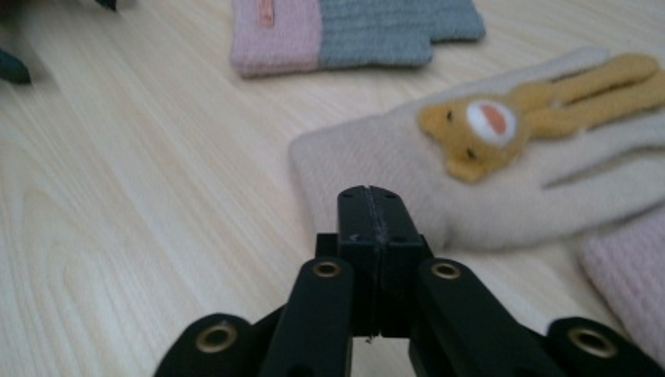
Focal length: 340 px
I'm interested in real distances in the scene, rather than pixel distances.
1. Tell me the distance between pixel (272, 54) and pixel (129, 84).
0.092 m
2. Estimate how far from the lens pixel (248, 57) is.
0.193 m
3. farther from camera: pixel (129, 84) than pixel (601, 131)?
yes
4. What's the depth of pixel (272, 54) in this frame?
0.193 m
